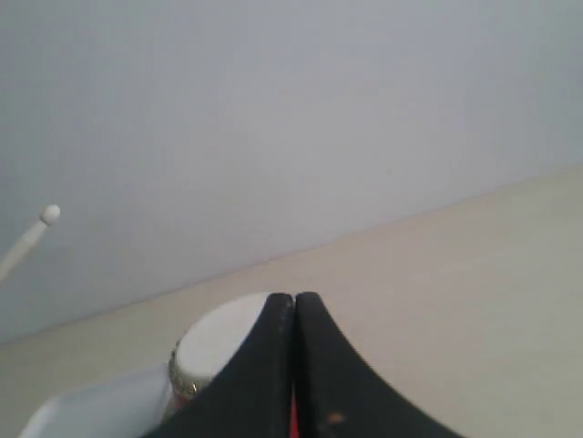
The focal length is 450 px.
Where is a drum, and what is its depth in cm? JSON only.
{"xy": [214, 351], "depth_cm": 34.8}
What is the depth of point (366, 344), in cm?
46.3
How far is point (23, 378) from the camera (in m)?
0.652
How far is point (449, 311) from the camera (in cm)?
46.5
